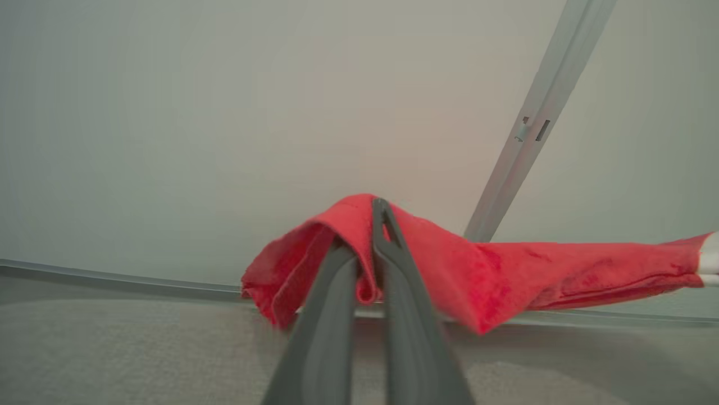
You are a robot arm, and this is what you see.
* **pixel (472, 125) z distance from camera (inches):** 14.0
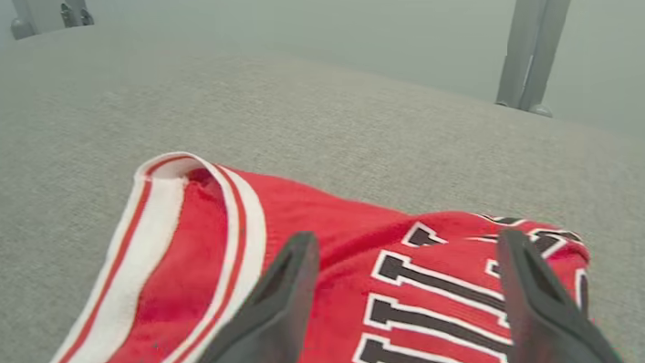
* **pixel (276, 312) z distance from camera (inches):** 3.3
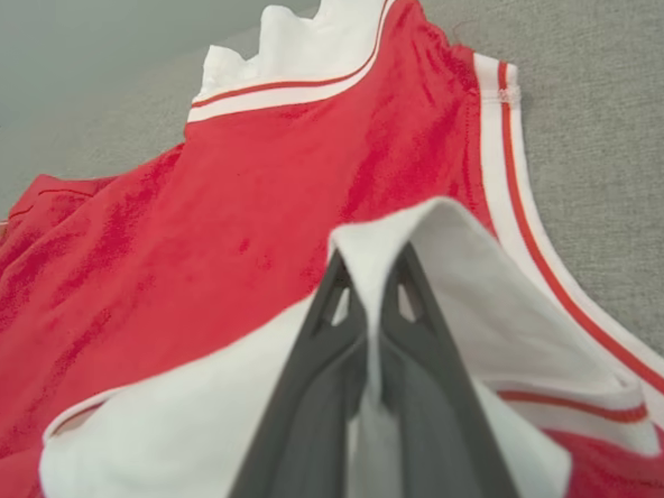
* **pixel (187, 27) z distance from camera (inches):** 28.5
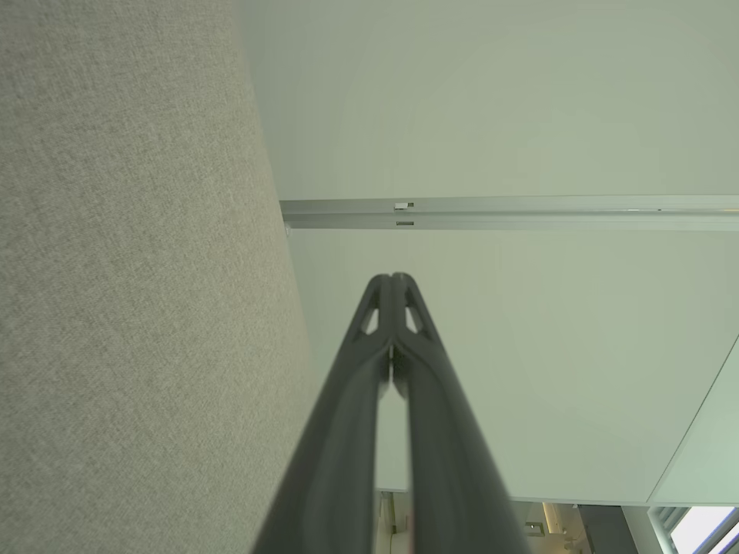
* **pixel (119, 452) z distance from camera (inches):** 7.4
